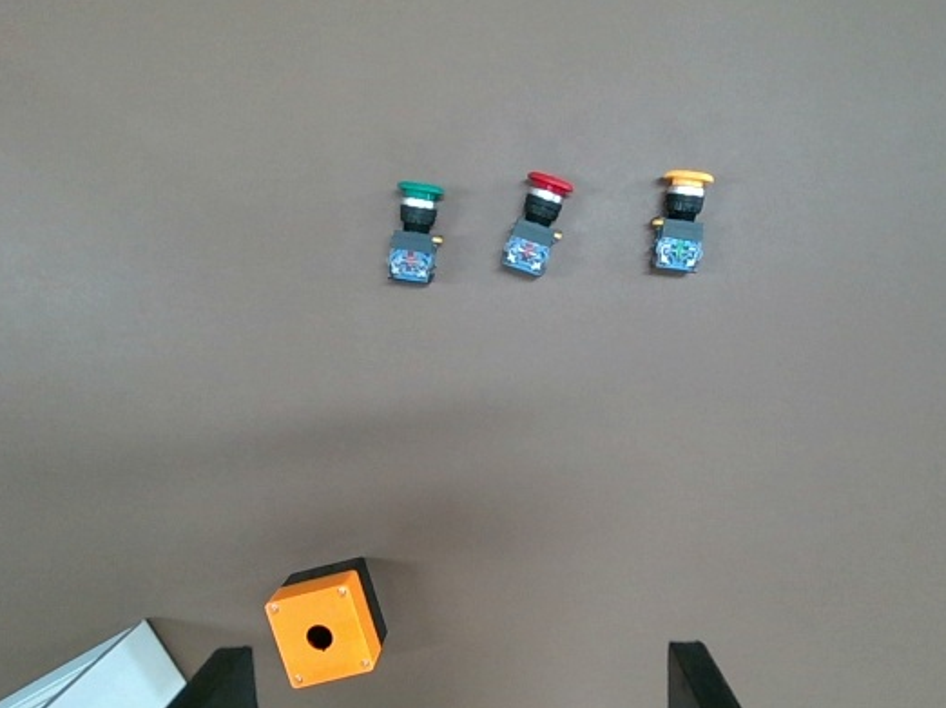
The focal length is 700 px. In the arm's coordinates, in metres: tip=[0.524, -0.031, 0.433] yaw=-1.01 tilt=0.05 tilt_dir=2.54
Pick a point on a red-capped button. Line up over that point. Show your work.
Red-capped button: at (542, 180)
Going straight down, the gripper lands at: (514, 400)
Offset right in the image ≈ 0.025 m
Offset up in the image ≈ 0.177 m
Image right, in the arm's axes = (cos(yaw), sin(yaw)) = (cos(-1.01), sin(-1.01)) = (0.532, -0.847)
Image up, in the arm's axes = (-sin(yaw), cos(yaw)) = (0.847, 0.532)
Move = offset right × image right + offset up × image up = 0.025 × (0.532, -0.847) + 0.177 × (0.847, 0.532) = (0.163, 0.073) m
Target = tip + move = (0.524, -0.031) + (0.163, 0.073) = (0.687, 0.042) m
Distance to move = √(0.163² + 0.073²) = 0.179 m
Already lined up (within 0.02 m)? 0.179 ≥ 0.02, so no
